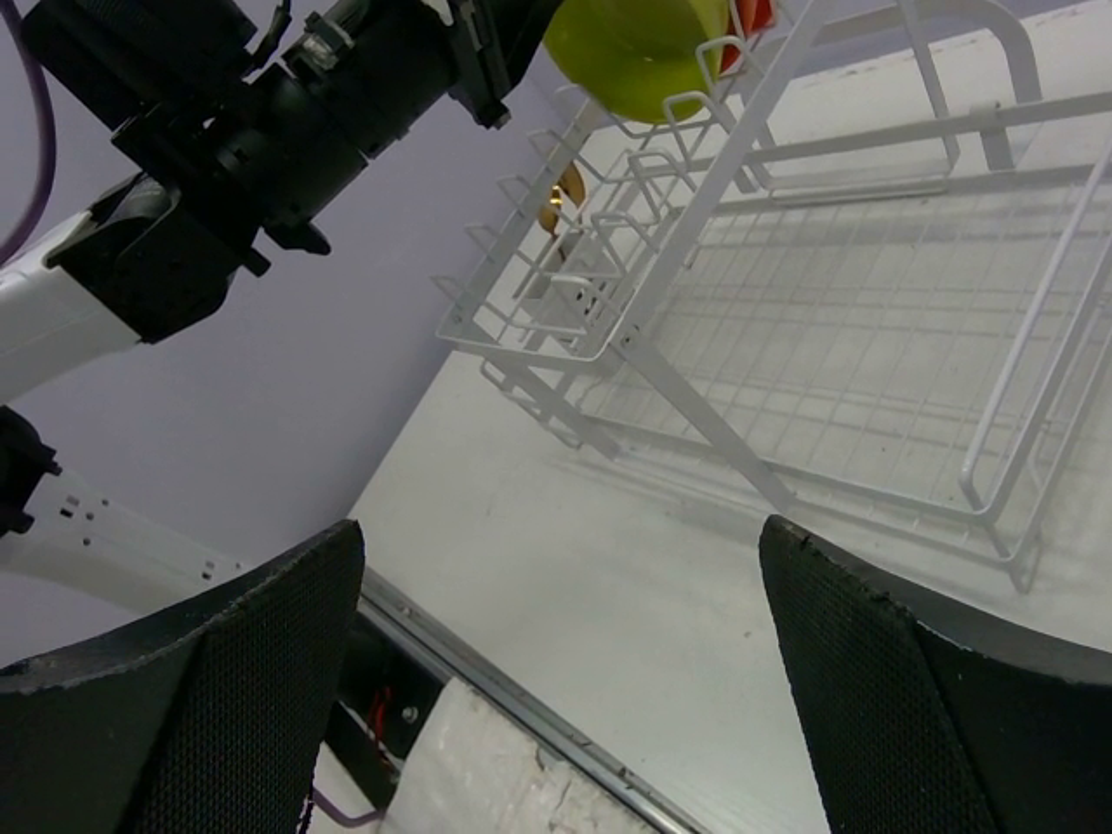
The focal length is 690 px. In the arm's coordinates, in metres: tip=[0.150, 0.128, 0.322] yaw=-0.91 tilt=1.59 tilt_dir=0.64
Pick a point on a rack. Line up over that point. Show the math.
Rack: at (834, 348)
Where the gripper would land: (972, 790)
Error right in the image ~ 0.013 m (measured parallel to the ground, though from here the point appears left of the landing spot)
Error up in the image ~ 0.310 m
Image right, in the arm's axes = (cos(yaw), sin(yaw)) = (cos(-0.91), sin(-0.91)) = (0.614, -0.790)
Image up, in the arm's axes = (-sin(yaw), cos(yaw)) = (0.790, 0.614)
Move = error right * image right + error up * image up = 0.013 * (0.614, -0.790) + 0.310 * (0.790, 0.614) = (0.253, 0.180) m
Goal = tip + move = (0.150, 0.128) + (0.253, 0.180) = (0.403, 0.308) m
Distance to move = sqrt(0.253**2 + 0.180**2) = 0.310 m
Lined up already (within 0.02 m)? 0.310 >= 0.02, so no
